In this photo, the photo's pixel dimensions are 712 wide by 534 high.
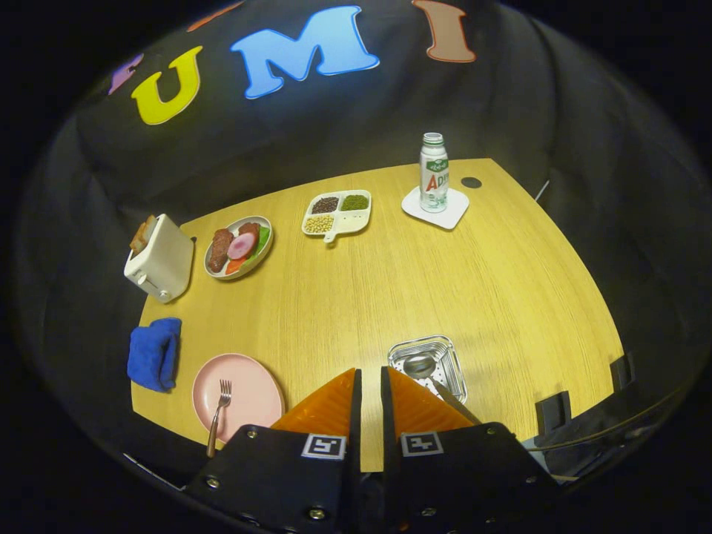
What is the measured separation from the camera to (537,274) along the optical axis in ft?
1.203

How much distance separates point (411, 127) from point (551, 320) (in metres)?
0.626

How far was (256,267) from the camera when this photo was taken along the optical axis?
1.719 feet

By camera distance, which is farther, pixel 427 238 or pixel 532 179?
pixel 532 179

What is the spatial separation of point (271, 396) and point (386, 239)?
0.402 metres

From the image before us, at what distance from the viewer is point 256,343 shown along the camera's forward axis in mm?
390

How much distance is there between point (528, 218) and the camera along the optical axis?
1.526 ft

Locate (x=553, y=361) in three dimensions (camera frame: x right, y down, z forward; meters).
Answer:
(0.305, 0.166, 0.256)

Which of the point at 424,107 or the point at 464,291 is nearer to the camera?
the point at 464,291

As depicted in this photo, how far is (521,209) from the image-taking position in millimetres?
490

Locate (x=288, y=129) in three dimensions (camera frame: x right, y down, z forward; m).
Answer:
(-0.187, -0.423, 0.536)

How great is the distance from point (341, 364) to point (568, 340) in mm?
381

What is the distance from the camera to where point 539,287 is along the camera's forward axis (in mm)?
350

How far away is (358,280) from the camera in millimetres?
442

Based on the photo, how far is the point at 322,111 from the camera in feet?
1.638

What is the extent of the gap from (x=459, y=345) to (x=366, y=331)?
0.146m

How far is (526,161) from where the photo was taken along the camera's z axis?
600mm

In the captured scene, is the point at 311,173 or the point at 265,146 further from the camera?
the point at 311,173

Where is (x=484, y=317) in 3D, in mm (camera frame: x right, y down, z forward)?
(204, 92, 341)

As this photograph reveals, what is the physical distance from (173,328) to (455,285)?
60.3 cm

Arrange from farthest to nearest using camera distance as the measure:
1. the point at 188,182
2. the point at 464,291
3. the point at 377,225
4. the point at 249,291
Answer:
the point at 188,182 > the point at 377,225 > the point at 249,291 > the point at 464,291

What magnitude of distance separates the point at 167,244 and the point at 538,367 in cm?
82.4

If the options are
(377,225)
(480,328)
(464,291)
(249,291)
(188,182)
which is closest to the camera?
(480,328)
